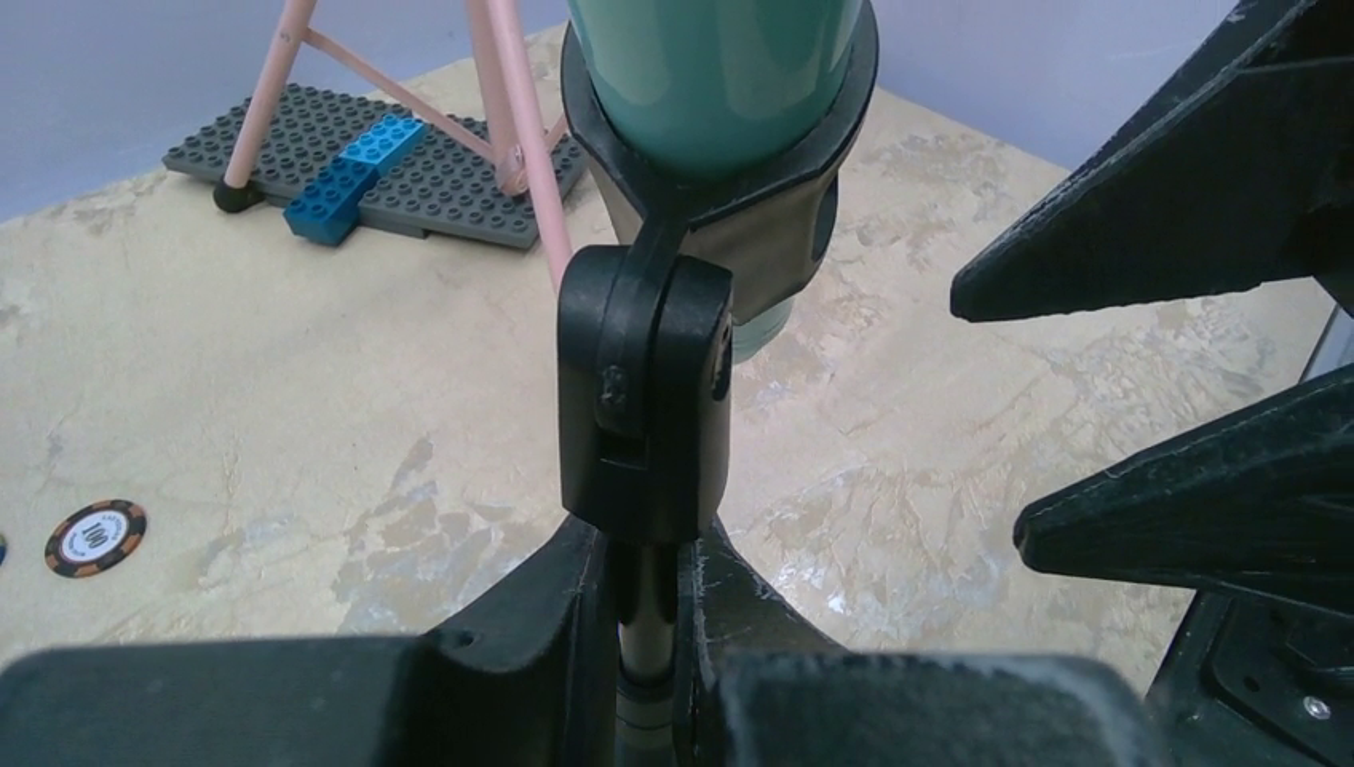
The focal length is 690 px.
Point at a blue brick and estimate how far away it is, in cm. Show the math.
Pixel: (321, 211)
Edge pixels: (302, 235), (371, 166)
Size in the image = sqrt((371 - 302)**2 + (235 - 166)**2) = 98 px
Physical size ~ 6.9 cm
Depth = focal length * physical size / size in the image = 690 * 6.9 / 98 = 48.6 cm
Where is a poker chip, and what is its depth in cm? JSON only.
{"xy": [101, 534], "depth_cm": 32.2}
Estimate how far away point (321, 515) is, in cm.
33.8
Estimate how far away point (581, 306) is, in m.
0.073
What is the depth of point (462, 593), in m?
0.315
